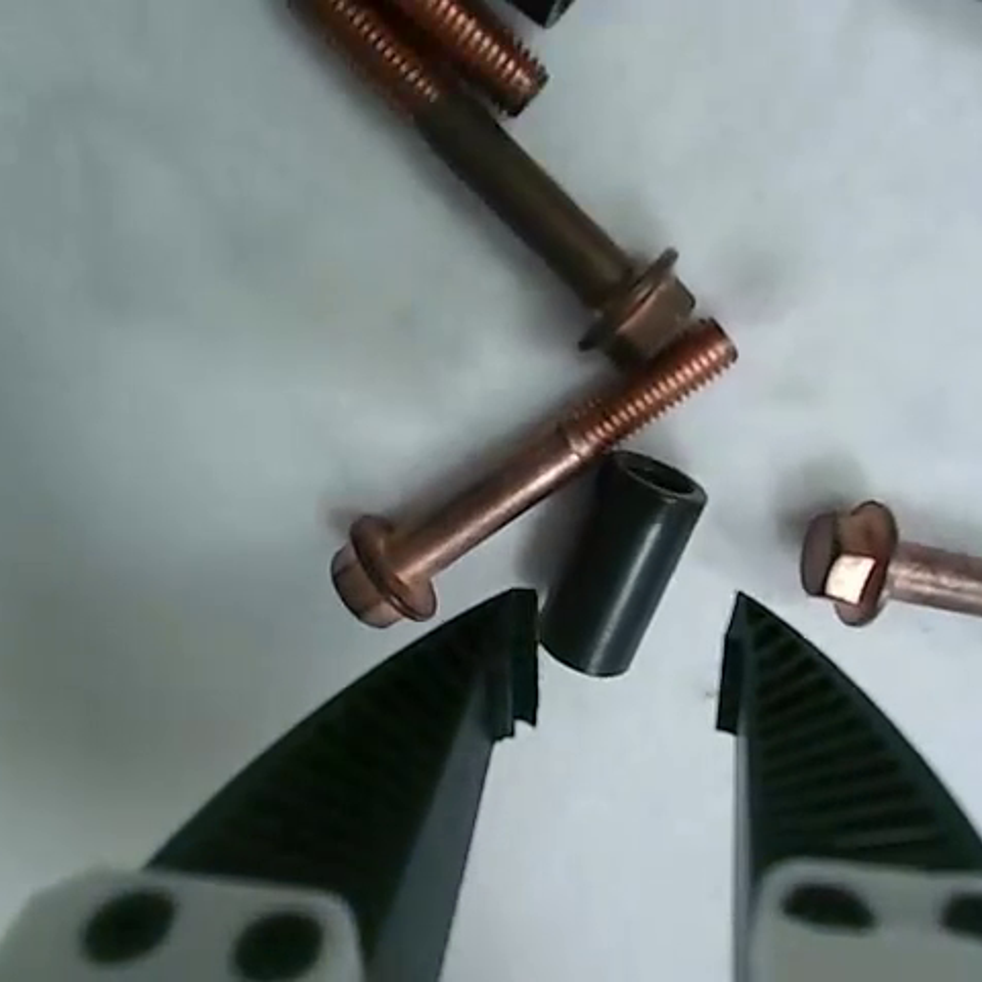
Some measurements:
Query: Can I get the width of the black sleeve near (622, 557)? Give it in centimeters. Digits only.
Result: 1.6
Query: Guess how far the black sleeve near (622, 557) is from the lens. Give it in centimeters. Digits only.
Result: 14.2
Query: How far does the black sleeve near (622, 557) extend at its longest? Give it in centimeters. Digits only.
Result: 3.6
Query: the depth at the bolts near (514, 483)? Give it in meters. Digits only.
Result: 0.144
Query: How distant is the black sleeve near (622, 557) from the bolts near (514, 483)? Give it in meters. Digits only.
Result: 0.020
